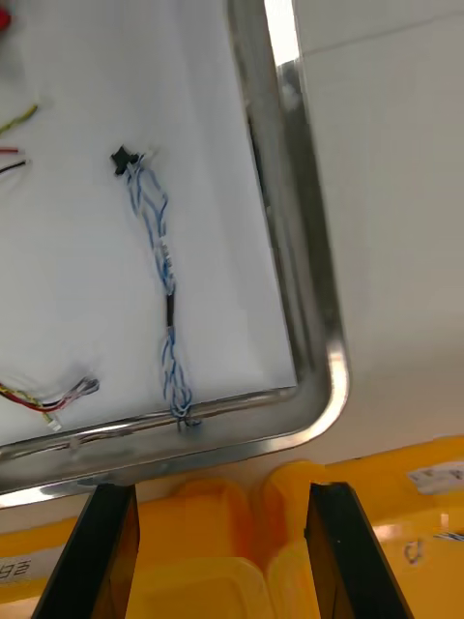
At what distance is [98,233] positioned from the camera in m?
0.21

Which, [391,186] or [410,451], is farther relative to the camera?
[410,451]

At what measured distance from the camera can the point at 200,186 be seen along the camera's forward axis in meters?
0.20

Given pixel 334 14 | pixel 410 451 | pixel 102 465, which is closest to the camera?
pixel 334 14

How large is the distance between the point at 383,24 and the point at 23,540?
0.36 metres

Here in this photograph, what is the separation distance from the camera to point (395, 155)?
0.20 m

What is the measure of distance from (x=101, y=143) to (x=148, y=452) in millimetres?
173

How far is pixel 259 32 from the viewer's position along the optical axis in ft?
0.56

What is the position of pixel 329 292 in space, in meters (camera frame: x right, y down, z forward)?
(0.053, -0.008, 0.192)

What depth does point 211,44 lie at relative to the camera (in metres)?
0.18

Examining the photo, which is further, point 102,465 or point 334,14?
point 102,465

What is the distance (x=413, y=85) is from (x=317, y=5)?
2.43 inches

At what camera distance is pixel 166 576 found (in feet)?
0.62

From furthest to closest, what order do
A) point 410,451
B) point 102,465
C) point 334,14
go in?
point 410,451, point 102,465, point 334,14

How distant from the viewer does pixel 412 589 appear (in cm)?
28.2

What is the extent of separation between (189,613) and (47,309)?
0.18 m

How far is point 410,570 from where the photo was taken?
10.91 inches

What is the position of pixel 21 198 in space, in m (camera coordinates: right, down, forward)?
(-0.107, -0.058, 0.200)

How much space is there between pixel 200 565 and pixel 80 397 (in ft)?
0.38

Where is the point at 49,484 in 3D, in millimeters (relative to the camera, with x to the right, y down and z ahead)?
(-100, 101, 218)

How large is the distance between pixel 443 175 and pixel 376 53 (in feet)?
0.23

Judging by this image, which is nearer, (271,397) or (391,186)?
(391,186)

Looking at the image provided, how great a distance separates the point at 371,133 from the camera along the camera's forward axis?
198mm
